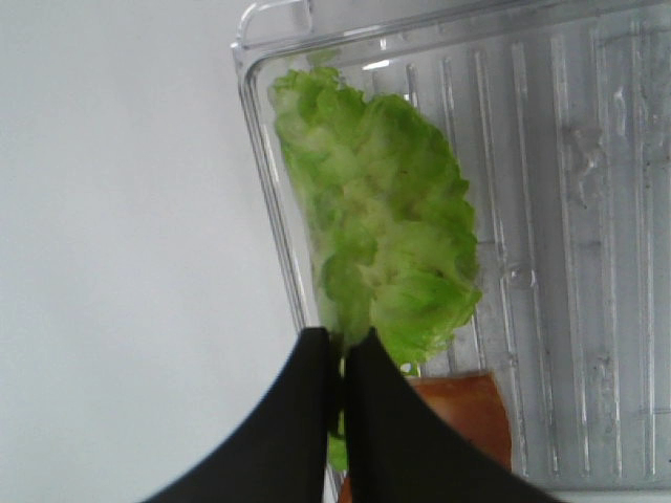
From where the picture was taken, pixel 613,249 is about 0.17 m away.
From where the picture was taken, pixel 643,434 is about 0.19 m away.
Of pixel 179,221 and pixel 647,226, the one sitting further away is pixel 179,221.
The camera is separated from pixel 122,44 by 0.18 m.
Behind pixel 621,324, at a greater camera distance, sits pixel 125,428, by 0.06 m.
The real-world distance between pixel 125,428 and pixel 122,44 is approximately 0.16 m.
